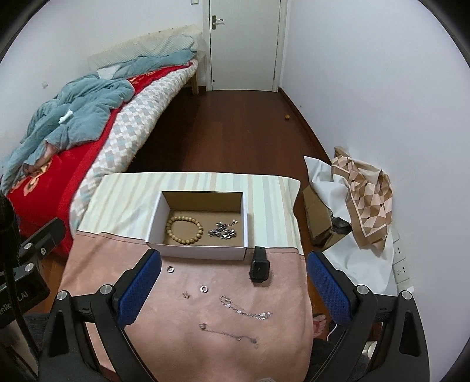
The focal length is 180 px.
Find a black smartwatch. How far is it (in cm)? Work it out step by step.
Pixel: (259, 266)
Opposite edges: (250, 264), (270, 266)
Apparent span = √((270 - 250)² + (266 - 264)²) = 20 px
Real span ≈ 3.4 cm
Distance = focal length · real span / apparent span = 180 · 3.4 / 20 = 30.6 cm
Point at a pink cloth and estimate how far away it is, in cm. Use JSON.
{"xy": [164, 337], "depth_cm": 24.6}
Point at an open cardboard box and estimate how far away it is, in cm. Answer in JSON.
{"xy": [203, 252], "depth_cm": 31.3}
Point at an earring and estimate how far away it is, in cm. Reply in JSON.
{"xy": [185, 294], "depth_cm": 30.2}
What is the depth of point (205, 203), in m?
0.393
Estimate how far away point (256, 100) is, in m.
1.837
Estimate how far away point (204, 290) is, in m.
0.311
